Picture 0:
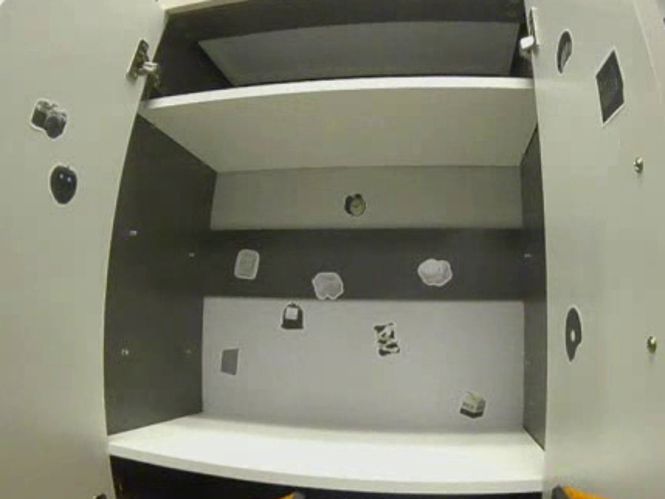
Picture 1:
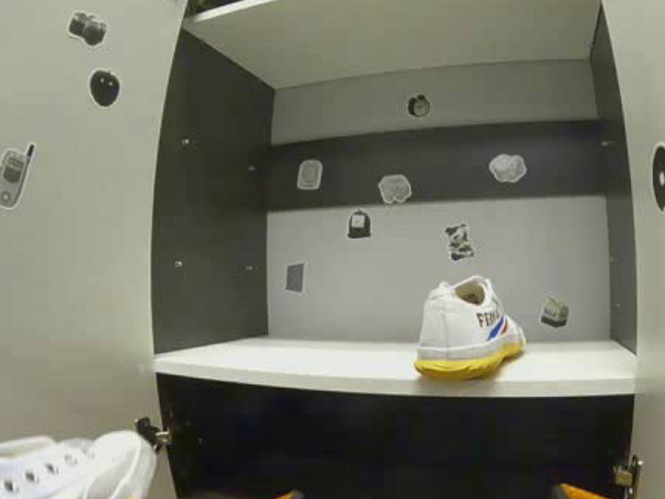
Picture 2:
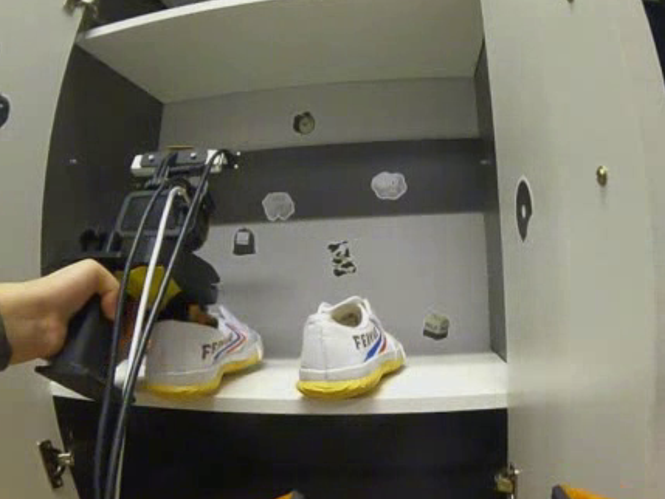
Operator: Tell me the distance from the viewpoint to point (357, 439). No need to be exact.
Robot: 62 cm
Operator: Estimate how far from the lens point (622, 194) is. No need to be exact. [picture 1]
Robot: 45 cm
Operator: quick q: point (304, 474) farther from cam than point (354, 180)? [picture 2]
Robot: no
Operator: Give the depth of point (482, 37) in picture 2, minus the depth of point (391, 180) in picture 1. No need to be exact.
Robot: -15 cm
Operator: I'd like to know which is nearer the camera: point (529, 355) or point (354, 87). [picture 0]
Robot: point (354, 87)
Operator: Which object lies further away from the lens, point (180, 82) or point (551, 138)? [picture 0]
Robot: point (180, 82)
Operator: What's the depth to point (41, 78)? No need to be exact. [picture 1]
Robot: 36 cm
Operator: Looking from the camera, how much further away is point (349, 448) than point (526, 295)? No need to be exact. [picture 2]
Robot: 31 cm
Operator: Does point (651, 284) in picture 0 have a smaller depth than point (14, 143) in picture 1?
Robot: yes
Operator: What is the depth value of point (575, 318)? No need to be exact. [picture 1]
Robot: 59 cm
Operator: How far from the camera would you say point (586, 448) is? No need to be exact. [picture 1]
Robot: 52 cm
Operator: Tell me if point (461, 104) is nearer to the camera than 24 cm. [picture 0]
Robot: no
